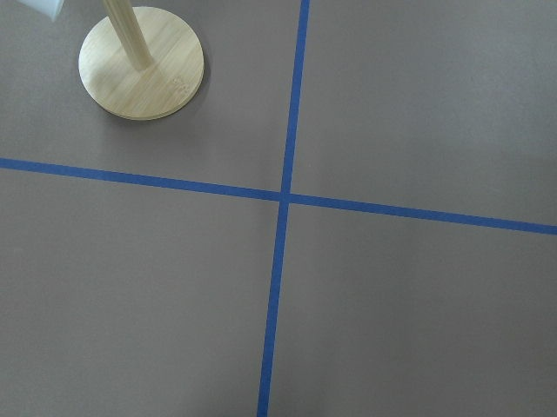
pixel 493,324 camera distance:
41.5 centimeters
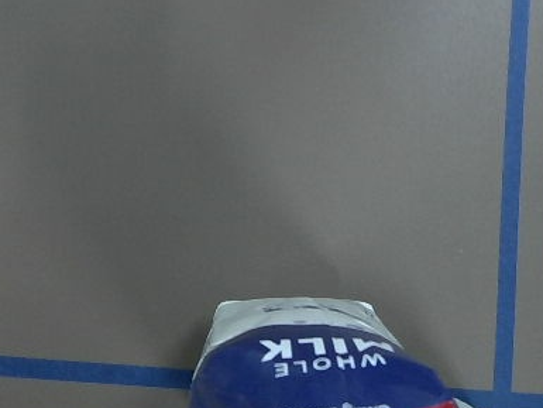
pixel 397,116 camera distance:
34.8 centimeters
